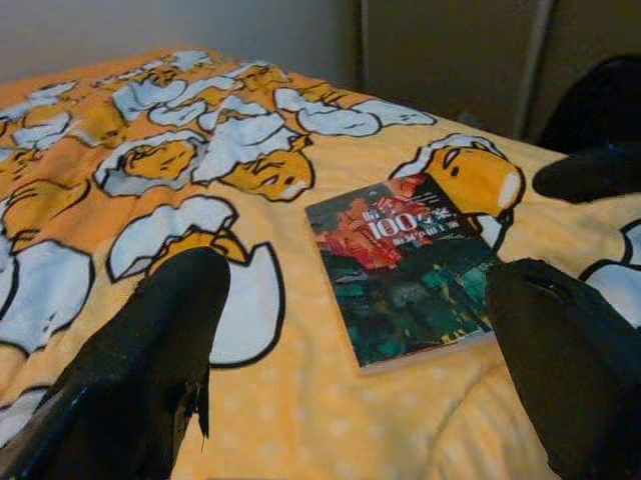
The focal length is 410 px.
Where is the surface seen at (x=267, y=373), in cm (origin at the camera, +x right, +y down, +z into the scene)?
(-3.9, 9.2, 28.2)

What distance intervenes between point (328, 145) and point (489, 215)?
0.779ft

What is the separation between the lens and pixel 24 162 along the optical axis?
62.5 centimetres

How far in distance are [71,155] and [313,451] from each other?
1.902ft

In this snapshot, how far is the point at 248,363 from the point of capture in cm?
28.9

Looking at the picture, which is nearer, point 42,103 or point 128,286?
point 128,286

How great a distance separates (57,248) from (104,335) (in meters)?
0.428

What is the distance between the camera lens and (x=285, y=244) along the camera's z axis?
0.381 m

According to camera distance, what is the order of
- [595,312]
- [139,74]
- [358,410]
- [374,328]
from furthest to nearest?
[139,74], [374,328], [358,410], [595,312]

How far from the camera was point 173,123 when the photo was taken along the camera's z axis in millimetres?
682

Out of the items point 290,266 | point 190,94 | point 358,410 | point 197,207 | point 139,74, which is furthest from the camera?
point 139,74

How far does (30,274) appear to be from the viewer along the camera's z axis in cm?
38.8

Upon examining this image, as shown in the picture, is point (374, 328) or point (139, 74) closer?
point (374, 328)

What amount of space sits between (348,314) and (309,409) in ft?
0.256

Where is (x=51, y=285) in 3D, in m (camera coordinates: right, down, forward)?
(-0.250, 0.041, 0.374)

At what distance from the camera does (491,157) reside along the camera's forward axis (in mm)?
454

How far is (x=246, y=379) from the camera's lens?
28.0 centimetres

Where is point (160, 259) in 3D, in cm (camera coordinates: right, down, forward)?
(-15.5, 1.8, 38.7)

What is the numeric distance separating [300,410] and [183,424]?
19.3 centimetres

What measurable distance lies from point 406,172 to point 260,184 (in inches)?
6.58

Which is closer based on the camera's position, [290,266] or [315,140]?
[290,266]

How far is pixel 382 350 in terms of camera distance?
0.283 metres

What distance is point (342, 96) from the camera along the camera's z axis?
69.7cm
